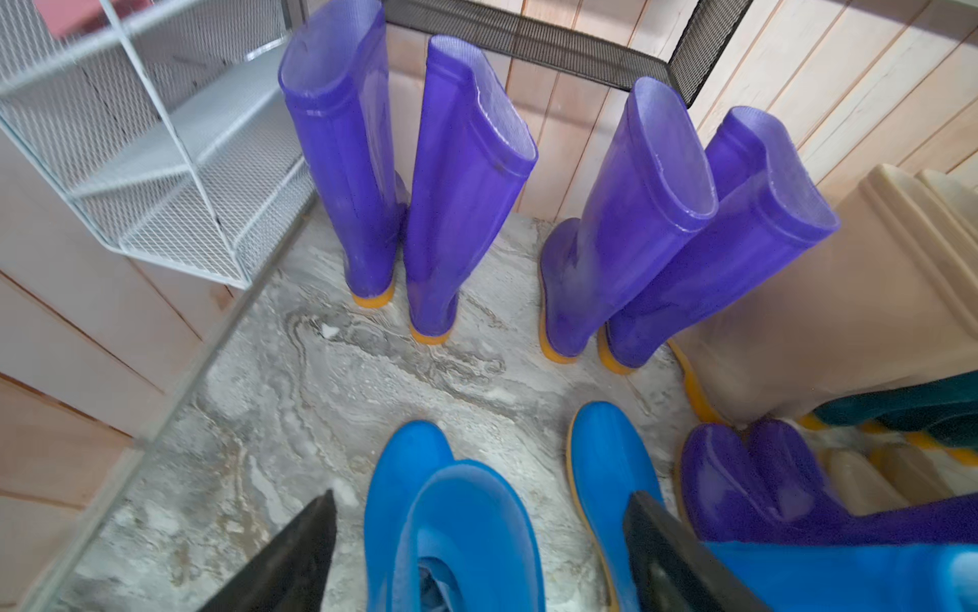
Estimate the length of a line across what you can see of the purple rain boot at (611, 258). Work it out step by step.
Actual size ≈ 27.2 cm
Edges: (554, 360), (690, 121)
Apparent size = sqrt((690 - 554)^2 + (360 - 121)^2) = 275 px
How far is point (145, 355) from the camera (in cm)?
36.5
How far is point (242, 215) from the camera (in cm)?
27.4
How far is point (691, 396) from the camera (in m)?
0.450
